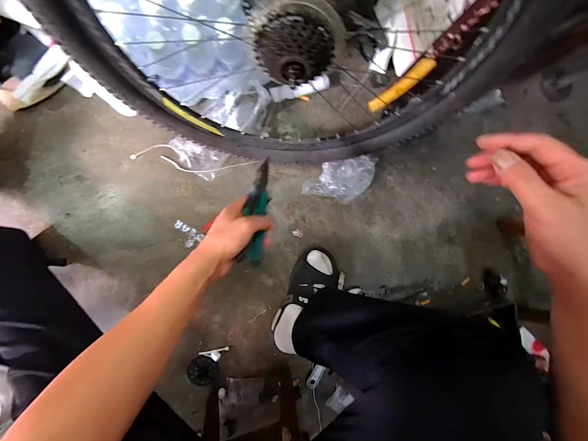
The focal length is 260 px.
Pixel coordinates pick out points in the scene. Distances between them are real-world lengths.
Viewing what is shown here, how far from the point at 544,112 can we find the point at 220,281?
3.514 ft

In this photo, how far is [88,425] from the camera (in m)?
0.225

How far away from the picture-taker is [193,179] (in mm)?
652

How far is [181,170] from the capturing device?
64.7 centimetres

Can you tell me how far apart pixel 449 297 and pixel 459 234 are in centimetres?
18.3

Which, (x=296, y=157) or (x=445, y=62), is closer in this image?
(x=445, y=62)

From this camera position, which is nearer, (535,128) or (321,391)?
(321,391)

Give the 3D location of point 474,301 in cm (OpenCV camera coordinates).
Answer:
(49.8, 22.2, 70.4)

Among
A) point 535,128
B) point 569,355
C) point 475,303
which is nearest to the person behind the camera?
point 569,355

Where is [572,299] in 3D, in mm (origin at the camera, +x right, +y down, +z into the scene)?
(245, 69, 224)

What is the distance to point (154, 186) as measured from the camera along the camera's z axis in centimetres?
64.6

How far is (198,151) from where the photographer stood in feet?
2.135

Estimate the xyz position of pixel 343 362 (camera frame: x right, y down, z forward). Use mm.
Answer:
(78, 221, 399)

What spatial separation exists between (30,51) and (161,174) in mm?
399

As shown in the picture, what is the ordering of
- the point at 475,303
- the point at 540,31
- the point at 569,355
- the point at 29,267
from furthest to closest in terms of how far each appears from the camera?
the point at 475,303, the point at 29,267, the point at 540,31, the point at 569,355

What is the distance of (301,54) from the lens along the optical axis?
0.322 metres

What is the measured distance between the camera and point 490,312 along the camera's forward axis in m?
0.675

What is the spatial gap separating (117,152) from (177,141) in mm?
147

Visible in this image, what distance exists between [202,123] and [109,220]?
351 mm

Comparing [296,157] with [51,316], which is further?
[296,157]

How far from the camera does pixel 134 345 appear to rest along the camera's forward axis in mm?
262

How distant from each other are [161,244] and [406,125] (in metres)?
0.631

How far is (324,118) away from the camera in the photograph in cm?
70.1
